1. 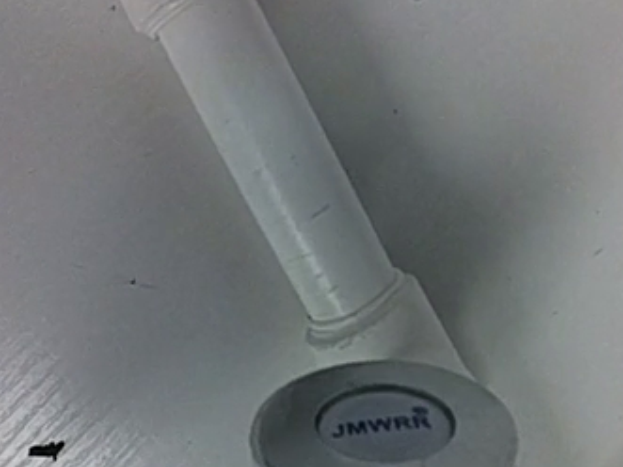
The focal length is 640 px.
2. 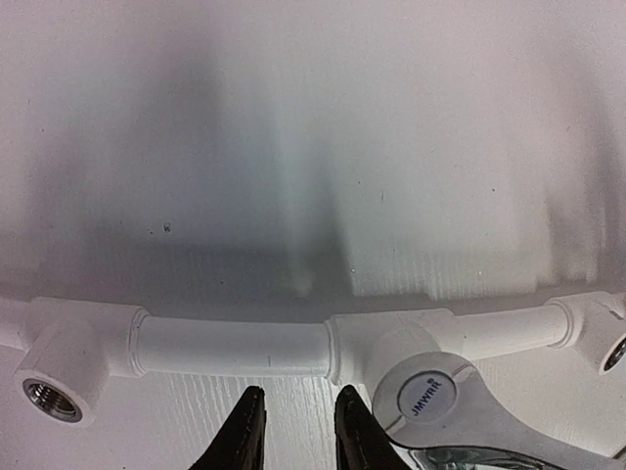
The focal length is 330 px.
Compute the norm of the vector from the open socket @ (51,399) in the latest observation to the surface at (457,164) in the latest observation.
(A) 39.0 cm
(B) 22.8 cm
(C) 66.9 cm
(B)
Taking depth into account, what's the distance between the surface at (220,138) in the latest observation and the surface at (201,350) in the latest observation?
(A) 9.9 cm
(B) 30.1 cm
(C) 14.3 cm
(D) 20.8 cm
(A)
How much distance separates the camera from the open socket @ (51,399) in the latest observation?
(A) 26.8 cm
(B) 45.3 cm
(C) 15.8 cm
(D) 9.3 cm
(D)
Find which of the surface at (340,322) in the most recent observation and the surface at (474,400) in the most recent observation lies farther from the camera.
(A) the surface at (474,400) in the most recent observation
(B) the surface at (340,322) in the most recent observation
(B)
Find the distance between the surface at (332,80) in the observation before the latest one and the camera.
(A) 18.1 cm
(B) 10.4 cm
(A)
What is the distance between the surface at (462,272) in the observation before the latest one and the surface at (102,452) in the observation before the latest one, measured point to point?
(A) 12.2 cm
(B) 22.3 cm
(A)
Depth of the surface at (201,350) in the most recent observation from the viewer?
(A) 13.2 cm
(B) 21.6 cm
(A)
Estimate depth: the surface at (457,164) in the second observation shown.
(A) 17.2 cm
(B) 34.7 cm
(A)
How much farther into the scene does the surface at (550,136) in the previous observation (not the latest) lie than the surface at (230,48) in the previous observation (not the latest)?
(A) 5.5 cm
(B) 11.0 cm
(A)
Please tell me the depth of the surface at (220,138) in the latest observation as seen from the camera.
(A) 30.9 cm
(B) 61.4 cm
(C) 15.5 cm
(C)
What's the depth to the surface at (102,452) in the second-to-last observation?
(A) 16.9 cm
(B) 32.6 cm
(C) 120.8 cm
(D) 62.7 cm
(A)
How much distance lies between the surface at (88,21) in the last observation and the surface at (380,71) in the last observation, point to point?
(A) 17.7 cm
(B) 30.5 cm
(A)
